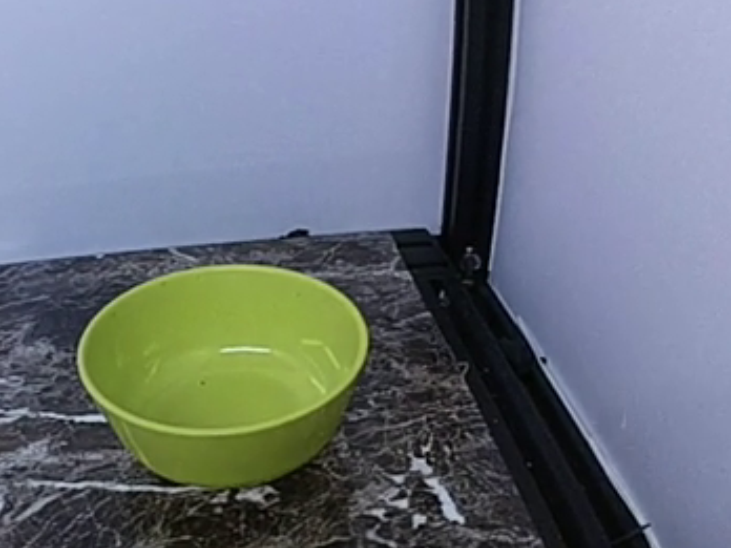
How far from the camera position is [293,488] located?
274 mm

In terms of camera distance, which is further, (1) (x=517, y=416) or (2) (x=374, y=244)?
(2) (x=374, y=244)

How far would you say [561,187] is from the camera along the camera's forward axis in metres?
0.403

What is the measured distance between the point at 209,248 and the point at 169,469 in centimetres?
22.3

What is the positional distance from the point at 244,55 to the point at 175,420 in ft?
0.825

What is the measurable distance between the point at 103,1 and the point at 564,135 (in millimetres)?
285

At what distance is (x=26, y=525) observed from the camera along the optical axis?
0.245 m

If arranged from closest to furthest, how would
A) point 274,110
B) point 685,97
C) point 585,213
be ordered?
point 685,97
point 585,213
point 274,110

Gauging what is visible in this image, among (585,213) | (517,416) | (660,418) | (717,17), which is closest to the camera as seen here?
(717,17)

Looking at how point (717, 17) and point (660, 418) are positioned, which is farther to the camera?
point (660, 418)

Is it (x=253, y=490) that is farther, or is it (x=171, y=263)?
(x=171, y=263)

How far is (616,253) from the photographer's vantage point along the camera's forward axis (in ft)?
1.141

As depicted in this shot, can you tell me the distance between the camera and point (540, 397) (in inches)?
15.28

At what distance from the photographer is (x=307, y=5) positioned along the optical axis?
43.3cm

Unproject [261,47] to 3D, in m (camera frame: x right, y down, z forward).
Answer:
(-0.063, -0.145, 0.439)

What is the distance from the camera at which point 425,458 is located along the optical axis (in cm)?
29.3

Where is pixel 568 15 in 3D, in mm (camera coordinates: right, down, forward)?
(114, -143, 373)

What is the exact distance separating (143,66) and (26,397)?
0.224 meters

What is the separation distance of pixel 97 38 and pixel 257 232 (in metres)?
0.172

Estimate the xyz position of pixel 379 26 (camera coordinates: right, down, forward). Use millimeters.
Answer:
(11, -160, 450)

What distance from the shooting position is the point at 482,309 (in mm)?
490

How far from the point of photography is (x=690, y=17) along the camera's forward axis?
0.269 metres

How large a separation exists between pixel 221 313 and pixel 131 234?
0.189 m
